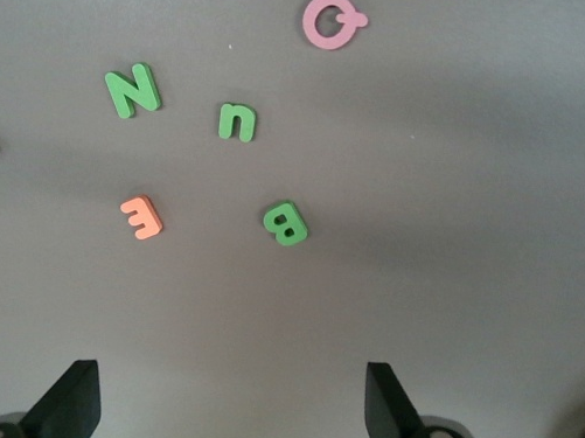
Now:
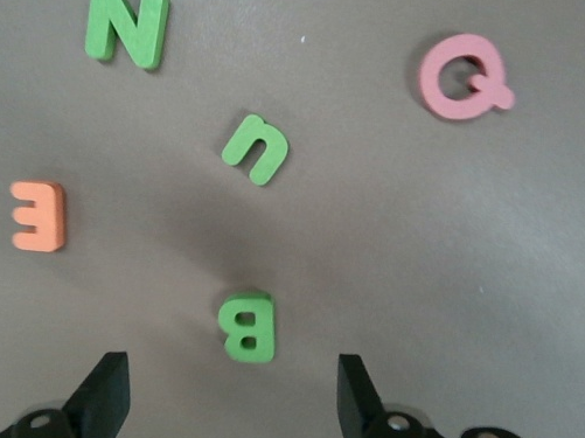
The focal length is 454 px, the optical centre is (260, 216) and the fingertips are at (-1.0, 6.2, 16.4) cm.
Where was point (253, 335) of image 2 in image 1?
[289, 226]
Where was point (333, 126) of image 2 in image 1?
[272, 86]
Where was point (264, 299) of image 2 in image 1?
[286, 203]
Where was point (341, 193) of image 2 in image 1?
[297, 121]
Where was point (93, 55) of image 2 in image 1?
[125, 116]
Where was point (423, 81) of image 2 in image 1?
[307, 35]
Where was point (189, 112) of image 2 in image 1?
[190, 120]
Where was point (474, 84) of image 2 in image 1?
[339, 21]
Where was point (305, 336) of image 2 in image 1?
[321, 213]
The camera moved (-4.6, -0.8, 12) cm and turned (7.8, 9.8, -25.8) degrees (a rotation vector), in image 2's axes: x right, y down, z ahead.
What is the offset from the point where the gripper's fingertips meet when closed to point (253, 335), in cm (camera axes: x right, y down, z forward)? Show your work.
Same point in image 1: (289, 226)
Lens distortion: small
With the camera's turn undone = (289, 226) rotated by (-7.8, -9.8, 25.8) degrees = (192, 281)
Shift in x = 192 - 253 = -61 px
Pixels from centre = 192 - 260 = -68 px
Depth = (focal length × move right - pixels from centre × move ahead) / shift = (454 × (-4.6) - (-68) × 12) / (-61) = (-2088.4 - (-816)) / (-61) = -1272.4 / (-61) = 20.9 cm
Right of the camera = (x - centre x) × depth / focal length = (253 - 260) × 20.9 / 454 = -0.3 cm
Down from the camera = (y - centre y) × depth / focal length = (335 - 216) × 20.9 / 454 = 5.5 cm
From the fingertips = (right, down, depth) - fingertips = (-0.3, 5.5, 20.9) - (-1.0, 6.2, 16.4) = (0.7, -0.7, 4.5) cm
Would closing now pinch that exact spot? no
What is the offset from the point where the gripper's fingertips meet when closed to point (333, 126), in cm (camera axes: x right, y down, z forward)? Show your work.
Same point in image 1: (272, 86)
Lens distortion: small
With the camera's turn undone = (272, 86) rotated by (-7.8, -9.8, 25.8) degrees = (238, 149)
Shift in x = 238 - 333 = -95 px
Pixels from centre = 238 - 260 = -22 px
Depth = (focal length × move right - pixels from centre × move ahead) / shift = (454 × (-4.6) - (-22) × 12) / (-95) = (-2088.4 - (-264)) / (-95) = -1824.4 / (-95) = 19.2 cm
Right of the camera = (x - centre x) × depth / focal length = (333 - 260) × 19.2 / 454 = 3.1 cm
Down from the camera = (y - centre y) × depth / focal length = (126 - 216) × 19.2 / 454 = -3.8 cm
From the fingertips = (right, down, depth) - fingertips = (3.1, -3.8, 19.2) - (-1.0, 6.2, 16.4) = (4.1, -10.0, 2.8) cm
Would closing now pinch that exact spot? no
